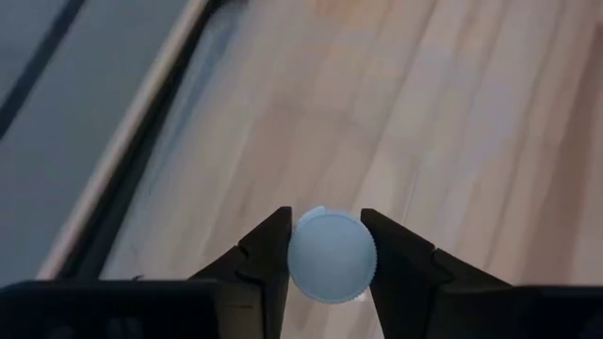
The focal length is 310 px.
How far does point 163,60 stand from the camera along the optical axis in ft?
0.700

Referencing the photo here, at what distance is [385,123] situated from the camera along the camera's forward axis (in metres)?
0.209

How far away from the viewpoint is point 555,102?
0.687ft

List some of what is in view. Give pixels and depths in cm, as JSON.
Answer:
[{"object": "white-capped medicine bottle", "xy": [329, 256], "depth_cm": 8.5}]

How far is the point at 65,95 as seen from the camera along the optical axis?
0.215 meters

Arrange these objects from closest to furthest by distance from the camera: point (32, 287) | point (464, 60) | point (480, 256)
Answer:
point (32, 287), point (480, 256), point (464, 60)

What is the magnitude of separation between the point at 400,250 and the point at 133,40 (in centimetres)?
23.9

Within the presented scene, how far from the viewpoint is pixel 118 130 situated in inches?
8.18

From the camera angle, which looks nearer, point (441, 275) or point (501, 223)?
point (441, 275)

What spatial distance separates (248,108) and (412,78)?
0.117 metres

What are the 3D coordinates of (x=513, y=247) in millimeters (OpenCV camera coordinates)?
(135, 48, 193)

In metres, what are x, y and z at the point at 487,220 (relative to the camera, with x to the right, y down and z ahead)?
(0.119, 0.031, 0.197)

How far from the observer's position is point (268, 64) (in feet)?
0.711

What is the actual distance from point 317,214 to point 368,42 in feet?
0.571

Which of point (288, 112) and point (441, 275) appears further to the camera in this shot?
point (288, 112)

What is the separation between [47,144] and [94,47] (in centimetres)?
7.7

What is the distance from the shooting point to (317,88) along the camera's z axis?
214mm

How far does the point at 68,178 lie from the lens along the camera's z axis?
0.660ft
